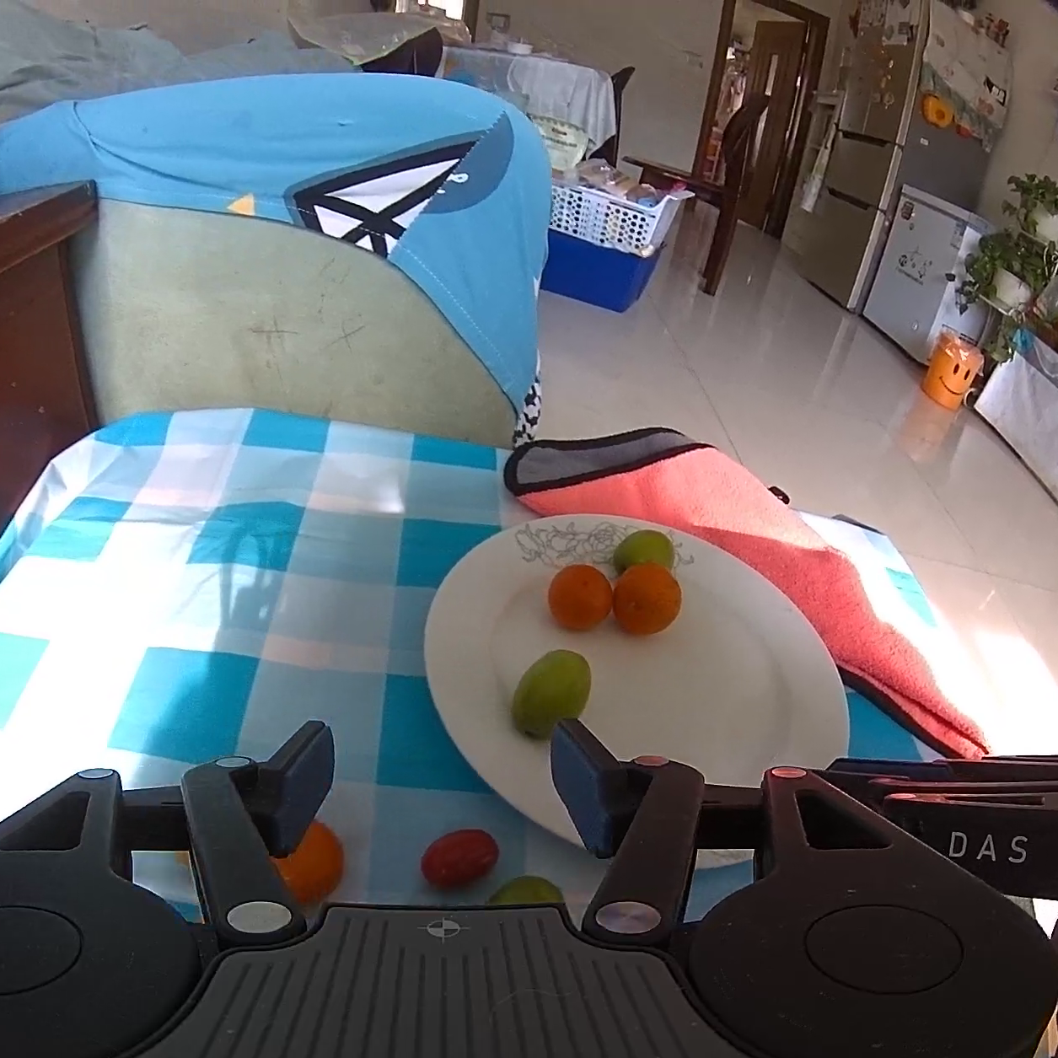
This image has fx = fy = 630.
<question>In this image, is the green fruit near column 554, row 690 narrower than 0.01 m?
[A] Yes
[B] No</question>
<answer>B</answer>
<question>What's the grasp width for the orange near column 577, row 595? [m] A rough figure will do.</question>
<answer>0.03 m</answer>
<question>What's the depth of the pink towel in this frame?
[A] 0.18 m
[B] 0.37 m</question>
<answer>B</answer>
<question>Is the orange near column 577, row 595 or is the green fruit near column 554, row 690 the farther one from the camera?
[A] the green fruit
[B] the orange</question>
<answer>B</answer>
